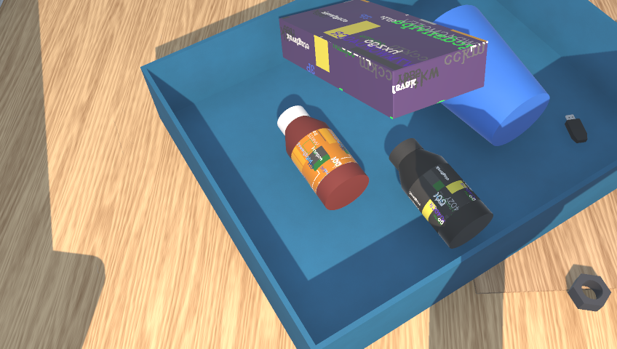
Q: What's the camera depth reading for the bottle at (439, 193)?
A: 0.479 m
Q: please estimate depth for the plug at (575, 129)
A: 0.555 m
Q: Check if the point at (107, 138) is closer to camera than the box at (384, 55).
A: No
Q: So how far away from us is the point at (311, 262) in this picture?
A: 0.495 m
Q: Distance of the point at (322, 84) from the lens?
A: 0.600 m
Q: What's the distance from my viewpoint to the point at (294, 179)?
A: 0.540 m
